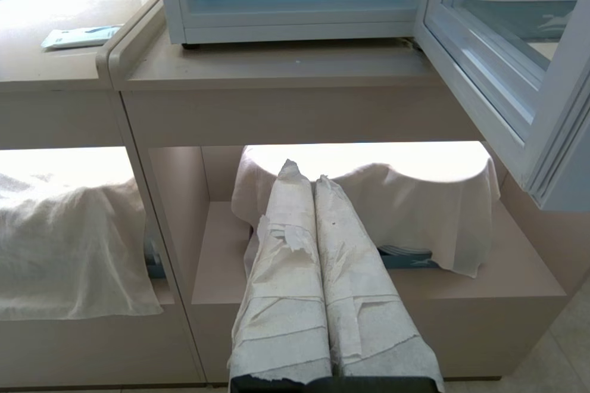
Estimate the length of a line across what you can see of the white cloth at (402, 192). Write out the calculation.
True size ≈ 53.2 cm
Edge pixels: (242, 156), (491, 213)
Size in pixels = sqrt((491 - 242)^2 + (213 - 156)^2) = 255 px
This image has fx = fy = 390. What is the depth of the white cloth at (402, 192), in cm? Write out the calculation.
Distance from the camera = focal length * true size / size in pixels = 390 * 53.2 / 255 = 81.4 cm
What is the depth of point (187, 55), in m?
0.565
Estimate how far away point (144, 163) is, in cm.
60.9
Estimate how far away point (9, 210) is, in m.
0.809
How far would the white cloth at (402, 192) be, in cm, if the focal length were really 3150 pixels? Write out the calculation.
Distance from the camera = focal length * true size / size in pixels = 3150 * 53.2 / 255 = 657.2 cm
